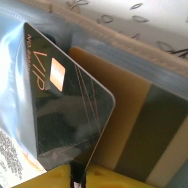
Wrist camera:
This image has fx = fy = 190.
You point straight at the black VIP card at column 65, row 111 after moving 0.2 in left and 1.3 in up.
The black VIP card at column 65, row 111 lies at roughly 3.2 in from the camera.
